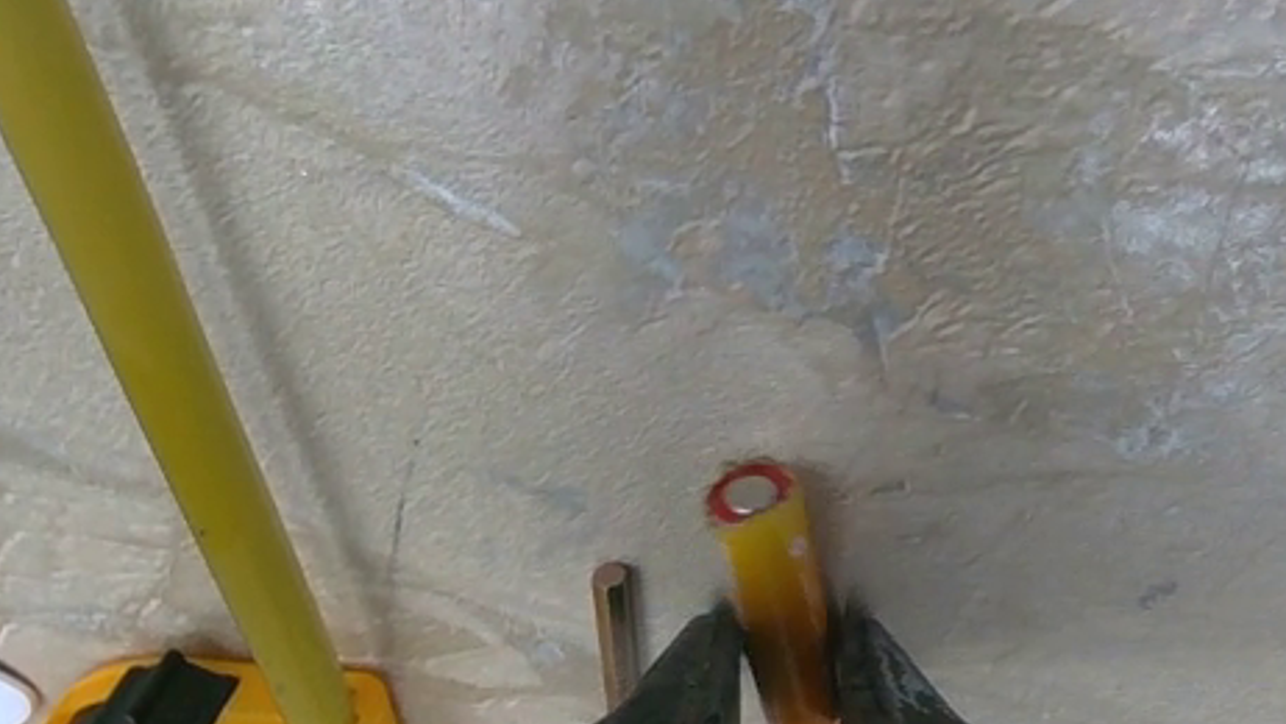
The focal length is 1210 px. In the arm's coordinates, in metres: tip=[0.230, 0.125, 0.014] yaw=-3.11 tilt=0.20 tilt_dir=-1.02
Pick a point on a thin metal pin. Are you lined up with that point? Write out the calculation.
Thin metal pin: pixel (619, 614)
Spot straight below the gripper: (789, 645)
Error right in the picture: about -0.021 m
Error up in the picture: about 0.002 m
Picture right, in the arm's axes = (cos(yaw), sin(yaw)) = (cos(-3.11), sin(-3.11)) = (-1.000, -0.032)
Picture up, in the arm's axes = (-sin(yaw), cos(yaw)) = (0.032, -1.000)
Move = error right * picture right + error up * picture up = -0.021 * (-1.000, -0.032) + 0.002 * (0.032, -1.000) = (0.021, -0.001) m
New position = tip + move = (0.230, 0.125) + (0.021, -0.001) = (0.251, 0.124) m
Length of the move = sqrt(0.021^2 + (-0.001)^2) = 0.021 m
Lined up (within 0.02 m)? 0.021 >= 0.02, so no
